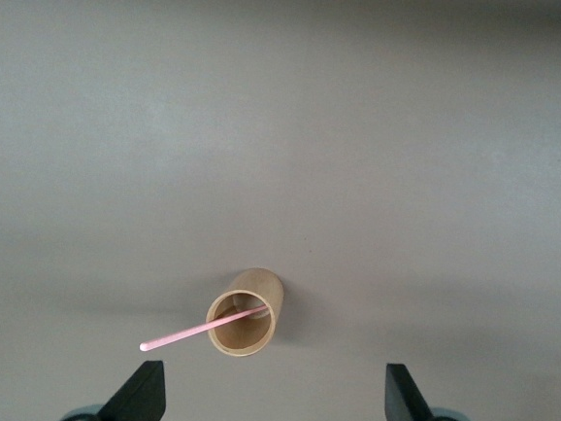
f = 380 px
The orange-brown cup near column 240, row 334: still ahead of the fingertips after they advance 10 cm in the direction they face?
yes

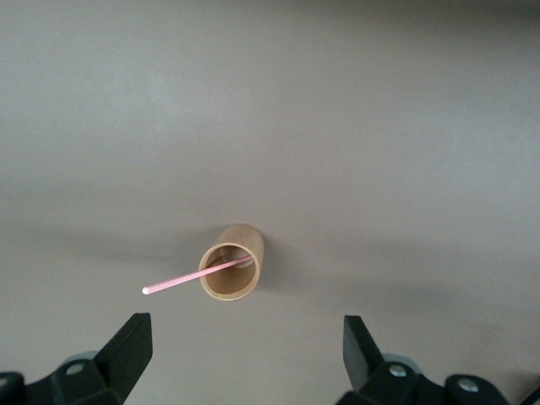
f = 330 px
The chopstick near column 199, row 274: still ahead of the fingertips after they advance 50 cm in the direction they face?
no

